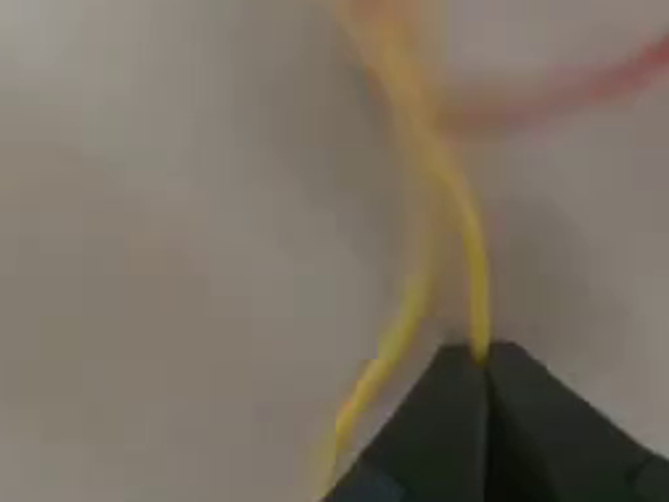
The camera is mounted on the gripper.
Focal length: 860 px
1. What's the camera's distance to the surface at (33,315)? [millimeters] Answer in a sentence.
Along the camera's viewing axis, the surface at (33,315) is 103mm out.
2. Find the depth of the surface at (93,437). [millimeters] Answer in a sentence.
The depth of the surface at (93,437) is 108mm.
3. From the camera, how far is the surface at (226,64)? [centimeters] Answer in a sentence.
Along the camera's viewing axis, the surface at (226,64) is 9.4cm out.
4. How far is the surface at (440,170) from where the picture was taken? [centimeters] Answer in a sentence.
The surface at (440,170) has a depth from the camera of 9.8cm.
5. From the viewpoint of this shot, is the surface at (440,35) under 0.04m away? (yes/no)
No
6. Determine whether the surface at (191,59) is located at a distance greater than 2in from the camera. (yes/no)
Yes
